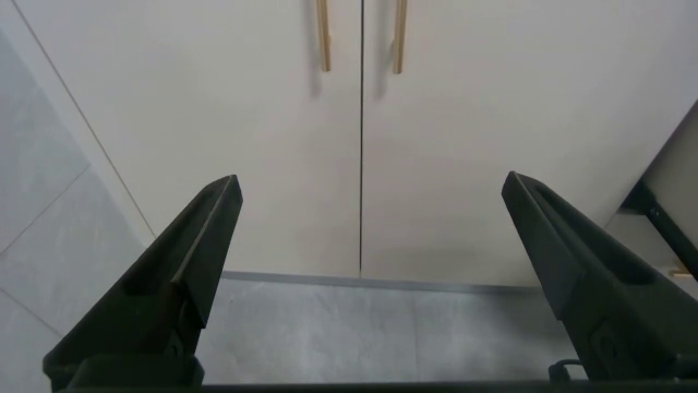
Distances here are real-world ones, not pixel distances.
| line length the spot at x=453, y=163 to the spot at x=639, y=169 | 222 mm |
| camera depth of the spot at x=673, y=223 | 476 mm |
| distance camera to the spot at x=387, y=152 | 432 mm |
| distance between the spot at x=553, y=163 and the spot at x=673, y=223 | 214 mm |
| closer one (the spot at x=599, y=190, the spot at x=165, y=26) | the spot at x=165, y=26 |
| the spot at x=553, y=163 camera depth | 424 mm |
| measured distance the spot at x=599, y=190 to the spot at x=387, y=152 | 272 mm |
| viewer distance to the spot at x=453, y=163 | 432 mm |
